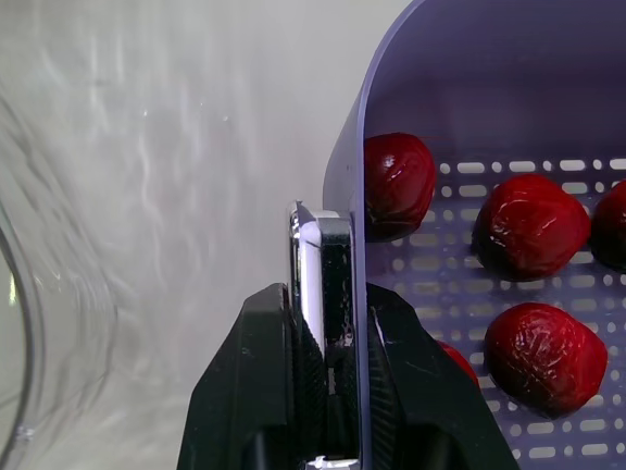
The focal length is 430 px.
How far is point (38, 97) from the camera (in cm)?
14.8
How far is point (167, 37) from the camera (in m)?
0.152
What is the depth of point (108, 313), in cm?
14.4
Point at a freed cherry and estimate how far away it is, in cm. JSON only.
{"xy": [533, 226], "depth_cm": 11.6}
